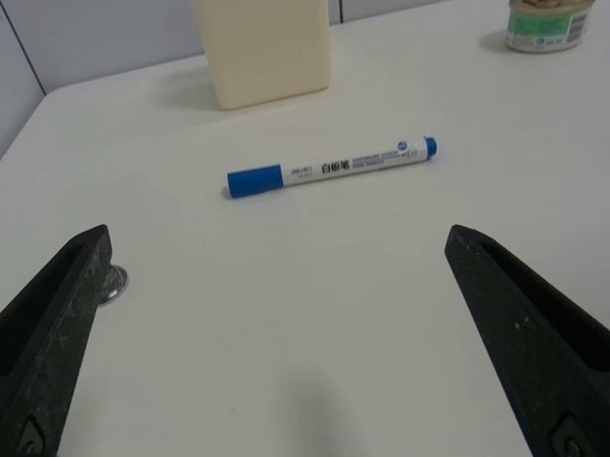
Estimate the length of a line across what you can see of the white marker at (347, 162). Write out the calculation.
Physical size ≈ 14.6 cm
Endpoints: (228, 186), (437, 145)
Apparent size = √((437 - 228)² + (186 - 145)²) = 213 px
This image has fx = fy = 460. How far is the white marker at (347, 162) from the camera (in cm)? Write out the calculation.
Distance from the camera = focal length · physical size / apparent size = 460 · 14.6 / 213 = 31.5 cm
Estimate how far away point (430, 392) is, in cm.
19.2
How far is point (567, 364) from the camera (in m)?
0.077
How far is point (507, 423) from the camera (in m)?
0.176
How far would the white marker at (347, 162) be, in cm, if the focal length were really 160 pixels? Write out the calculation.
Distance from the camera = focal length · physical size / apparent size = 160 · 14.6 / 213 = 11.0 cm
